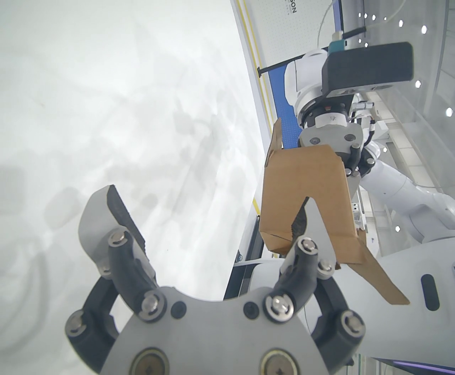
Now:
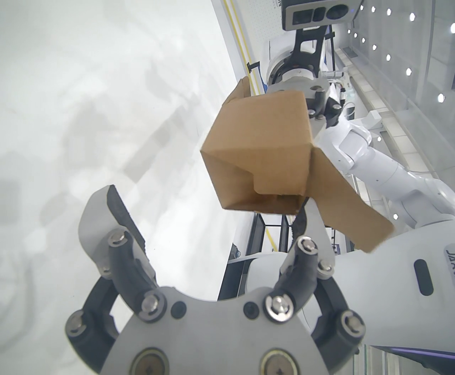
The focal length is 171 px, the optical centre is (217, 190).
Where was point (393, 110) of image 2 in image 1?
[400, 122]
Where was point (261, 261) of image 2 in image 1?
[263, 267]
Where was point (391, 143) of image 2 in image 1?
[397, 154]
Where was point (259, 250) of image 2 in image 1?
[259, 256]
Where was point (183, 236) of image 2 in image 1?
[190, 239]
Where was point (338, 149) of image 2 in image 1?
hidden
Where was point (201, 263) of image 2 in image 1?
[205, 267]
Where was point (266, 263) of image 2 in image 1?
[268, 269]
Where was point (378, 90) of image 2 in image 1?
[386, 100]
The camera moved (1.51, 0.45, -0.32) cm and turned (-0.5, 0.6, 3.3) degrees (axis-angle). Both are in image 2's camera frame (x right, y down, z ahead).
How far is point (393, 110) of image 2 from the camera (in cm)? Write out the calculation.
In image 1: (400, 122)
Lens distortion: too large to triangulate
Estimated depth: about 432.3 cm
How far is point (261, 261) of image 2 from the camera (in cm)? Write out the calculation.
In image 1: (263, 267)
Lens distortion: small
Corrected for the turn = (263, 267) rotated by (0.5, -0.6, -3.3) degrees = (265, 262)
Disparity in x = 265 - 261 = 4 px, too small to triangulate
Estimated depth: about 60.6 cm
